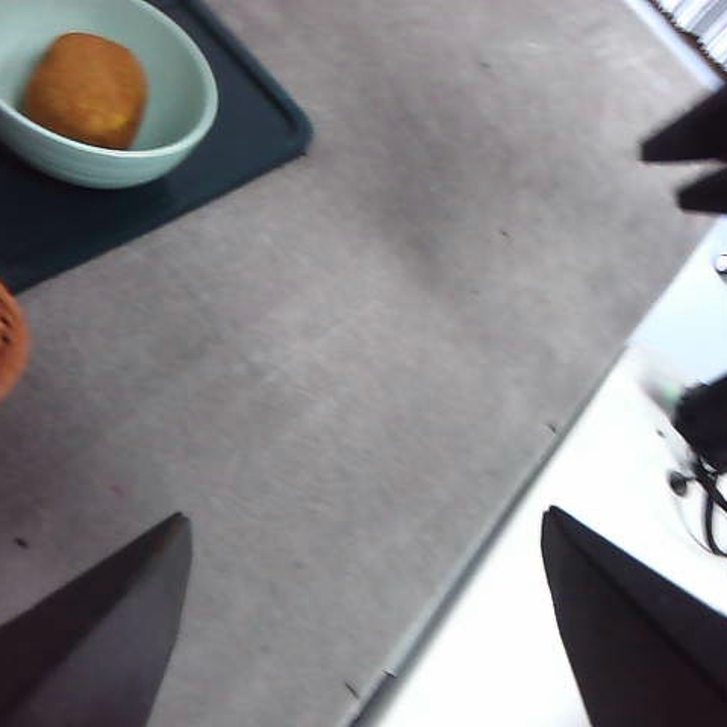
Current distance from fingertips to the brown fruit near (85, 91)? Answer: Estimated at 313 mm.
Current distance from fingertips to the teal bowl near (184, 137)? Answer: Estimated at 307 mm.
